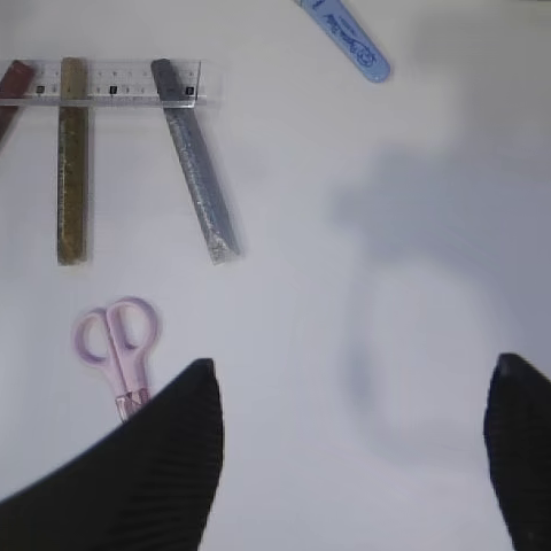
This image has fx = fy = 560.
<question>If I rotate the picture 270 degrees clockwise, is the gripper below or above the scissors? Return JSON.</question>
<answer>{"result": "above"}</answer>
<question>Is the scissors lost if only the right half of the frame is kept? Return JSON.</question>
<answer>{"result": "yes"}</answer>
